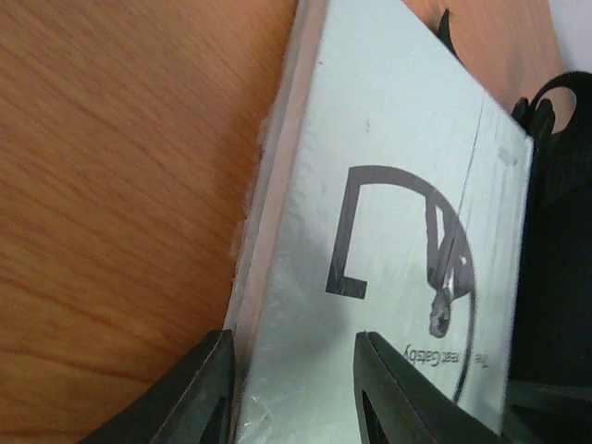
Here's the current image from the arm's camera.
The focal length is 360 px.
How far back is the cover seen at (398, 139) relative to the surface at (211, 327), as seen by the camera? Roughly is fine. roughly 2 centimetres
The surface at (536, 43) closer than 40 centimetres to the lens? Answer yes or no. yes
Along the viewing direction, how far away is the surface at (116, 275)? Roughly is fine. roughly 8 centimetres
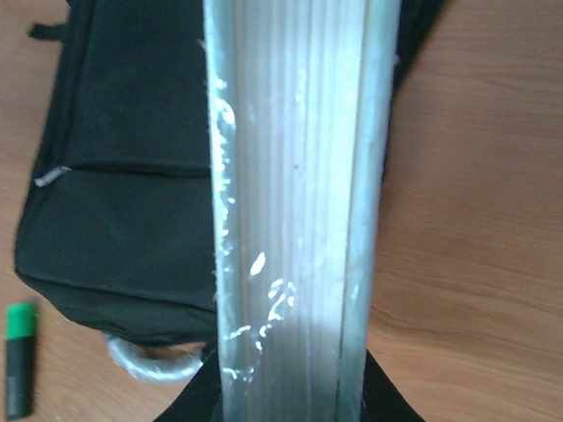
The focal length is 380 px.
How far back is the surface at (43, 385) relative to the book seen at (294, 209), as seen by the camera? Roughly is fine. roughly 29 centimetres
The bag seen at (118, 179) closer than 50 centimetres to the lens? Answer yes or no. yes
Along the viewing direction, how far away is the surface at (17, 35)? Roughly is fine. roughly 54 centimetres
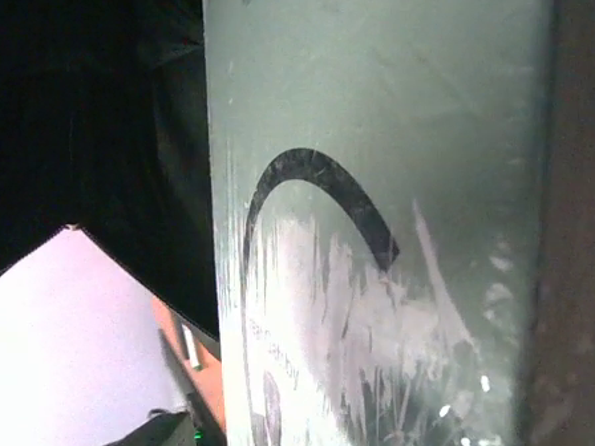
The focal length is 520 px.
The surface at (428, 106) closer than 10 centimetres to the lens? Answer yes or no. yes
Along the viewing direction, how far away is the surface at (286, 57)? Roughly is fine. roughly 10 centimetres
